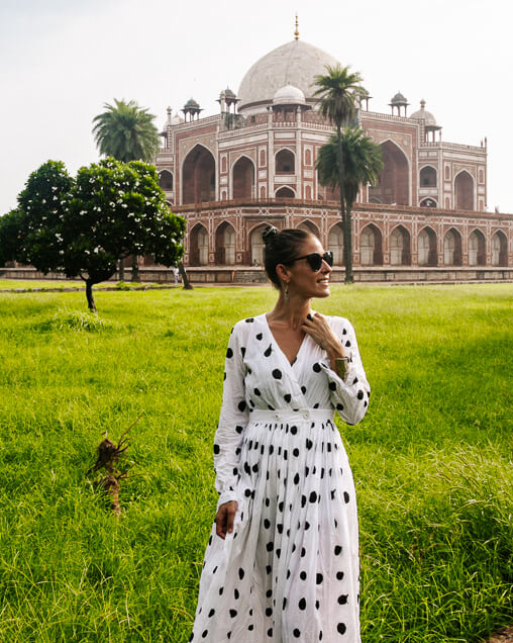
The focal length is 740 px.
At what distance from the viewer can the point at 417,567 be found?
11.5ft

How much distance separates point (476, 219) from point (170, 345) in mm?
39952

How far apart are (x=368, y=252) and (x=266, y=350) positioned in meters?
40.2

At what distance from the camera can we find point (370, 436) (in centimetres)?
573

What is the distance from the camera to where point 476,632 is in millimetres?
3102

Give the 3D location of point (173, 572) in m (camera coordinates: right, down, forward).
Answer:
(-0.38, 1.13, 3.32)

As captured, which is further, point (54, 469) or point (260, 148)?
point (260, 148)

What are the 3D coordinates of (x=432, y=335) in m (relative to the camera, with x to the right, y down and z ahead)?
(2.48, 0.19, 10.59)

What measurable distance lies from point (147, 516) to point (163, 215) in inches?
481

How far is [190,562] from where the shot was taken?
3.42 metres

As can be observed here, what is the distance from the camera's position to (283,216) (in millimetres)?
36756

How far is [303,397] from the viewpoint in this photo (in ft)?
7.09

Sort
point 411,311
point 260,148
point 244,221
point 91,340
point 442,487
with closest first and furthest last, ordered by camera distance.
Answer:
point 442,487 < point 91,340 < point 411,311 < point 244,221 < point 260,148

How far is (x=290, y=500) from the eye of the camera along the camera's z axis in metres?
2.11

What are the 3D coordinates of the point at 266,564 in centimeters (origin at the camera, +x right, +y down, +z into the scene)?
(3, 72, 220)

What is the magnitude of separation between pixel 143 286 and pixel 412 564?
24578 mm

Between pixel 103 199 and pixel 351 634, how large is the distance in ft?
45.4

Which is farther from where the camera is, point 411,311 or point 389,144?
point 389,144

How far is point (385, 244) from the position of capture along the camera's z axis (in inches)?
1644

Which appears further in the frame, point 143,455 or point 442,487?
point 143,455

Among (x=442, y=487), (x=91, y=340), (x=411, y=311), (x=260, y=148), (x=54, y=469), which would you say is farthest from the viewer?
(x=260, y=148)

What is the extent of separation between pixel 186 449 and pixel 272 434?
3.26 meters

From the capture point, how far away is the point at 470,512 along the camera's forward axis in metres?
3.84
